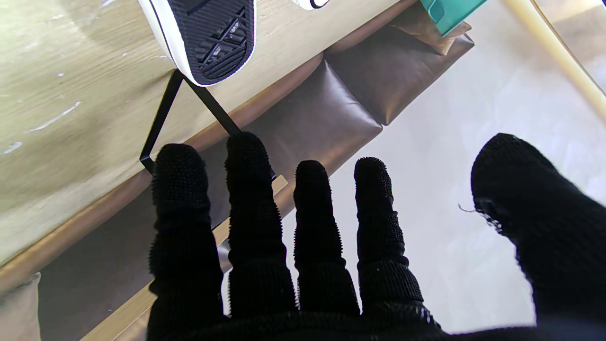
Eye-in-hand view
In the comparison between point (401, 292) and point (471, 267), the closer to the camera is point (401, 292).
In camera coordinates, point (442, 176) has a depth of 58.7 cm.
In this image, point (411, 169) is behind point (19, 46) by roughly 43.0 cm.
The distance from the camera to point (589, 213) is 5.4 cm.
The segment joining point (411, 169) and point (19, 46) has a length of 58.6 cm.
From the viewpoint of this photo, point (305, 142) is 53.0 cm away.
